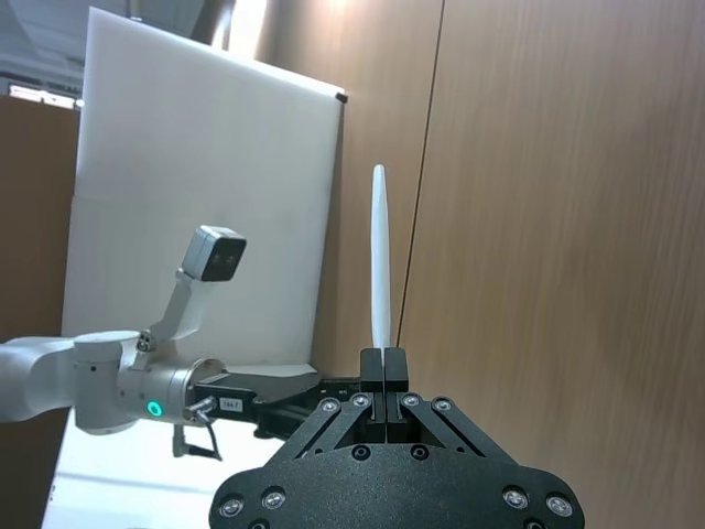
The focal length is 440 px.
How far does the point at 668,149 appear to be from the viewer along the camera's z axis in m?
0.392

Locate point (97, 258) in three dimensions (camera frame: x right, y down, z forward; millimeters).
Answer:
(-461, -10, 778)

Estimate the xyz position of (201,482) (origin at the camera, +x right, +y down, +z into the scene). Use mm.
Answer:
(-190, 273, 539)

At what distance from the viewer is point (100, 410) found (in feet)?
1.183

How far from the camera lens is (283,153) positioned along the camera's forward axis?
90.9 centimetres

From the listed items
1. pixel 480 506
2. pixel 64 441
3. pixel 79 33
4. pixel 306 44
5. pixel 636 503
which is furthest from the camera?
pixel 79 33

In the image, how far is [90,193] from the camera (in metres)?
0.758

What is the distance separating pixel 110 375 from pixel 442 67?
60.8 centimetres

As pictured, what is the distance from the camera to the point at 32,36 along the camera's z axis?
110.13 inches

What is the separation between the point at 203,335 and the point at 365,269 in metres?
0.362

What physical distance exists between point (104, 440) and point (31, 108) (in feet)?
1.980

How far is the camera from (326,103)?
93.5 centimetres

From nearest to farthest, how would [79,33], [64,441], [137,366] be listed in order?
1. [137,366]
2. [64,441]
3. [79,33]

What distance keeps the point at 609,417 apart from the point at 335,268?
61.7cm

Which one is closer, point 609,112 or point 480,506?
point 480,506

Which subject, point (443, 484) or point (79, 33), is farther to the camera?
point (79, 33)

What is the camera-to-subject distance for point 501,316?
1.844 ft

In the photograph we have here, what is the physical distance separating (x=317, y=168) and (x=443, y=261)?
41.5 cm

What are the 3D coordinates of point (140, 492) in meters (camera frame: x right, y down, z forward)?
(-0.247, 0.266, 0.501)

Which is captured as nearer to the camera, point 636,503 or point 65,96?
point 636,503

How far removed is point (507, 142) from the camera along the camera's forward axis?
1.821 ft

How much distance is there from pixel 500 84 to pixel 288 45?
89.5cm

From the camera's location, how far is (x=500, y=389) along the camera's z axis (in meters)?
0.569
